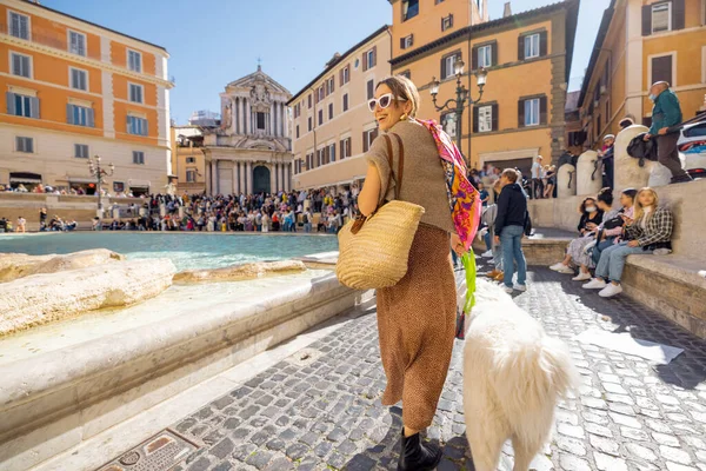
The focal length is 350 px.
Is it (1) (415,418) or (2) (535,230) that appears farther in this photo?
(2) (535,230)

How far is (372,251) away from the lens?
1542 millimetres

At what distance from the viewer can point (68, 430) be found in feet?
6.19

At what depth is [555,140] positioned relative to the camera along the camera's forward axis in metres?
20.2

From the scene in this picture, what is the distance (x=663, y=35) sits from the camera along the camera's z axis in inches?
685

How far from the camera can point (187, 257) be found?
9.80 metres

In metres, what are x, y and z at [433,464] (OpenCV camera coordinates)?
(0.42, 1.20, 1.82)

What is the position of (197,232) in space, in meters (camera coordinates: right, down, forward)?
(-10.29, -0.19, 22.83)

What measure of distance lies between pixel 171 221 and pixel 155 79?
19.2 m

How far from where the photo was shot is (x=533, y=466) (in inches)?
72.2

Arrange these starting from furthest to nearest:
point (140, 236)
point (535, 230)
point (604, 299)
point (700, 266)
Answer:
point (140, 236) → point (535, 230) → point (604, 299) → point (700, 266)

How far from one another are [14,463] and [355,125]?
30.0 m

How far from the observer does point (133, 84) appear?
35719 millimetres

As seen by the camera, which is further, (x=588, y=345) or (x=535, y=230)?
(x=535, y=230)

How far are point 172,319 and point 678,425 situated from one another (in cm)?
334

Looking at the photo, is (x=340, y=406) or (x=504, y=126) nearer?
(x=340, y=406)

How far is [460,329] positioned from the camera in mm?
2219

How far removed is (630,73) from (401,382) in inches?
919

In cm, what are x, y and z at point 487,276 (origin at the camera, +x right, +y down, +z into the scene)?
(259, 78, 665)

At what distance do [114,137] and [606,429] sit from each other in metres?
42.5

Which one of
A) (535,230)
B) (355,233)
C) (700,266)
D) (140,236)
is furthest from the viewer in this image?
(140,236)

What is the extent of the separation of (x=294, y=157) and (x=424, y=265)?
42364 mm

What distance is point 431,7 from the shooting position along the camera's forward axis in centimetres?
2522
